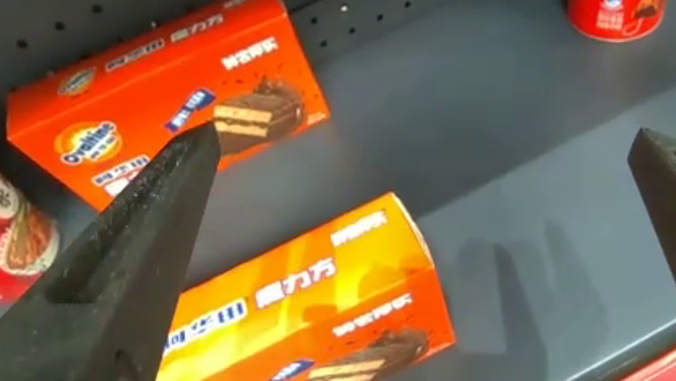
i need the depth for the spot at (453, 279)
Answer in a sentence.
From the viewpoint of this photo, the spot at (453, 279) is 305 millimetres away.
which of the spot at (232, 12) and the spot at (383, 81) does the camera see from farther away
Answer in a sentence.
In this photo, of the spot at (232, 12) and the spot at (383, 81), the more distant one is the spot at (383, 81).
Find the real distance, not the image one, between the spot at (383, 81) and the spot at (33, 15). Answer in a sentence.
The actual distance between the spot at (383, 81) and the spot at (33, 15) is close to 235 millimetres.
Estimate depth: the spot at (33, 15). Answer in a sentence.
The spot at (33, 15) is at a depth of 338 millimetres.
